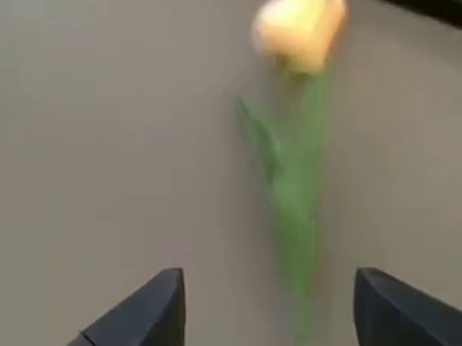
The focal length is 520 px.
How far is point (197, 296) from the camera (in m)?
0.231
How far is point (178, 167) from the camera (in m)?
0.250
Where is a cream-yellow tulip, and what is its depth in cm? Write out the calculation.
Position in the image: (302, 16)
Edges: (265, 5), (333, 39)
Size in pixels = √((333 - 265)² + (39 - 5)²) = 76 px
Actual size ≈ 3.6 cm
Depth = focal length × actual size / size in pixels = 520 × 3.6 / 76 = 24.6 cm
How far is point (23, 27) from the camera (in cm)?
28.8
